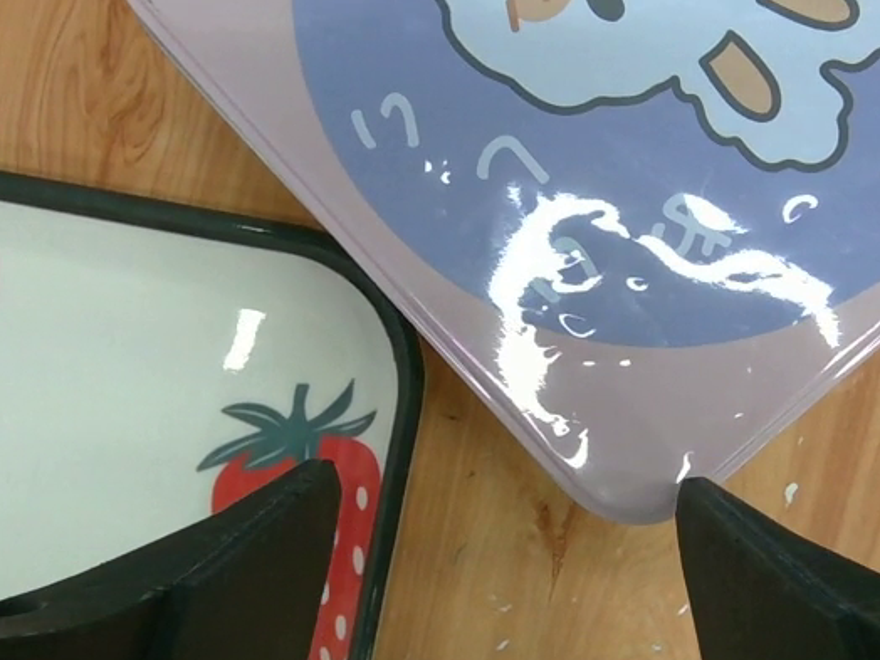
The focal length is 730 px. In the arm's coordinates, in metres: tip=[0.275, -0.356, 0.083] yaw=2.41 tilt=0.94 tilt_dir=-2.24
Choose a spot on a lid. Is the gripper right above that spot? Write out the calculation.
Lid: pixel (657, 187)
Going straight down, the gripper lands at: (529, 475)
Offset right in the image ≈ 0.031 m
Offset up in the image ≈ 0.064 m
Image right, in the arm's axes = (cos(yaw), sin(yaw)) = (cos(2.41), sin(2.41)) = (-0.744, 0.668)
Image up, in the arm's axes = (-sin(yaw), cos(yaw)) = (-0.668, -0.744)
Move = offset right × image right + offset up × image up = 0.031 × (-0.744, 0.668) + 0.064 × (-0.668, -0.744) = (-0.066, -0.027) m
Goal = tip + move = (0.275, -0.356) + (-0.066, -0.027) = (0.209, -0.383) m
Distance to move = √((-0.066)² + (-0.027)²) = 0.071 m
Lined up (within 0.02 m)? 0.071 ≥ 0.02, so no
